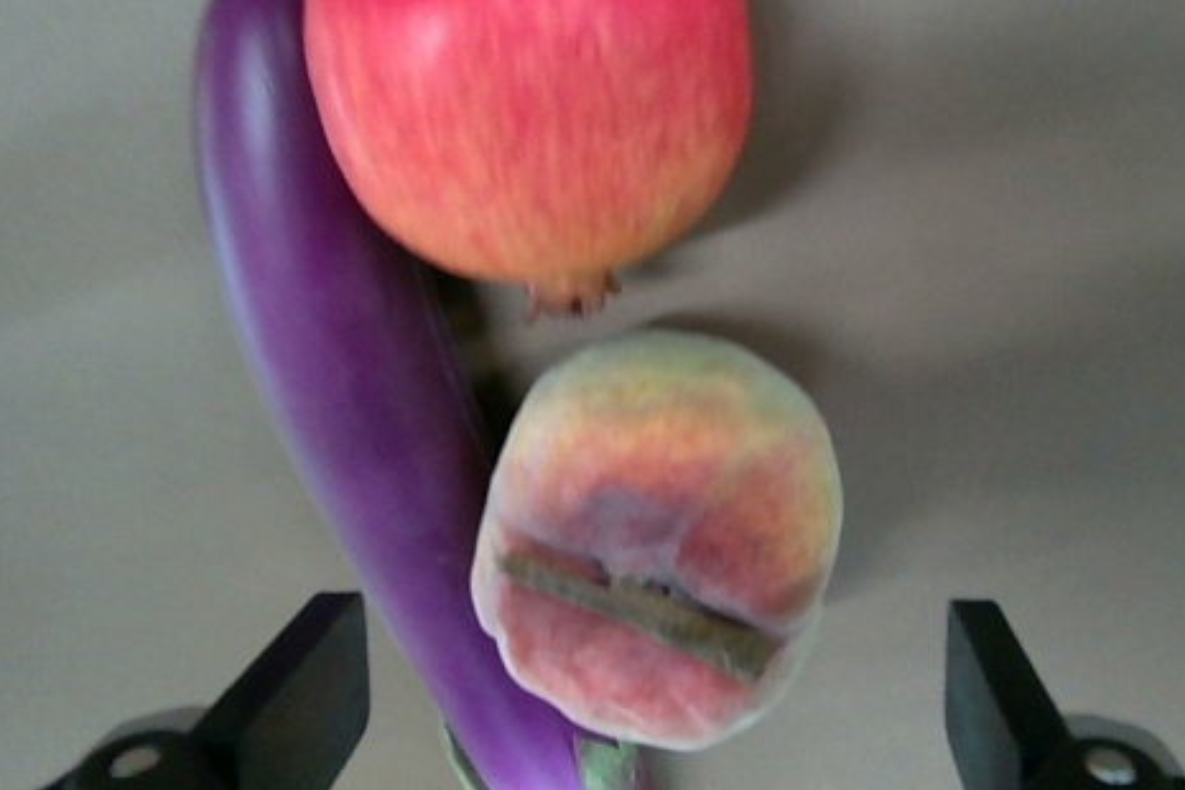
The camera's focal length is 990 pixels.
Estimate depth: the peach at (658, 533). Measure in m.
Estimated at 0.171 metres.

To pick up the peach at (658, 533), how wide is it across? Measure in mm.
Something like 64 millimetres.

